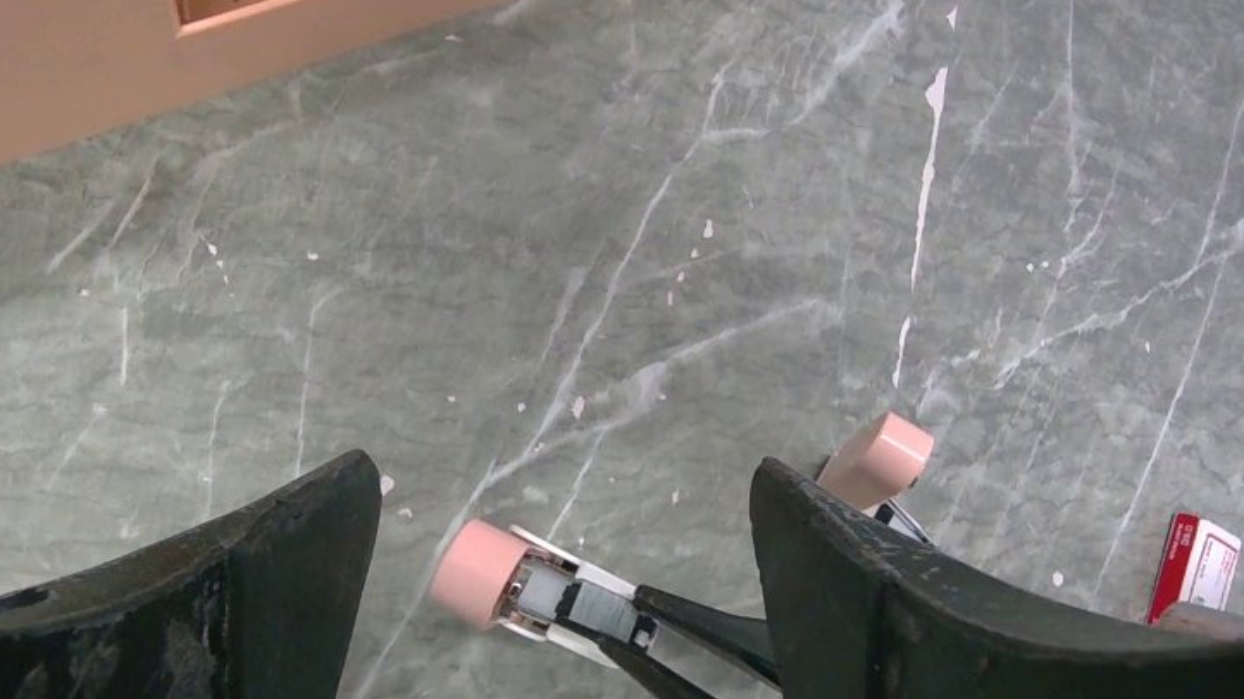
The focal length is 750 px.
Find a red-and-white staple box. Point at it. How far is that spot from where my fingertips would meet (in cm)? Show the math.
Where the fingertips would meet: pixel (562, 465), depth: about 14.9 cm
Red-and-white staple box: pixel (1194, 563), depth: about 36.4 cm
Ahead = object depth - fingertip depth = 36.4 - 14.9 = 21.5 cm
Right of the fingertips: about 30.5 cm
Down from the fingertips: about 7.5 cm
Distance = sqrt(ahead^2 + right^2 + down^2) = sqrt(21.5^2 + 30.5^2 + 7.5^2) = 38.1 cm
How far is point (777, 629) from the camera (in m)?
0.12
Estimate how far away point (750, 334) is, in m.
0.28
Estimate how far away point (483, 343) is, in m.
0.24
